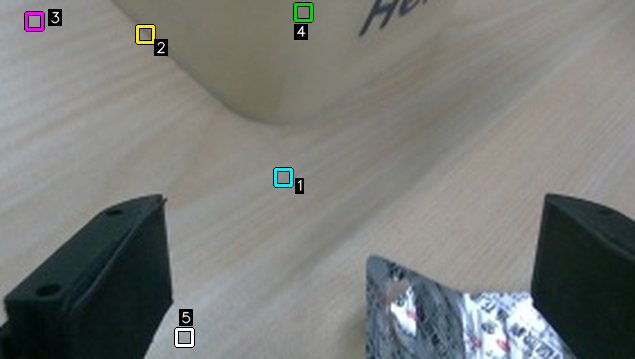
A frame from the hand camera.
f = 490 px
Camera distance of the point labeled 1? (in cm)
roughly 19 cm
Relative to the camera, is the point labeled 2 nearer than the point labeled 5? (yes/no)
no
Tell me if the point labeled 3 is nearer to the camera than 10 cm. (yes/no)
no
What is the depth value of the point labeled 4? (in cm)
roughly 15 cm
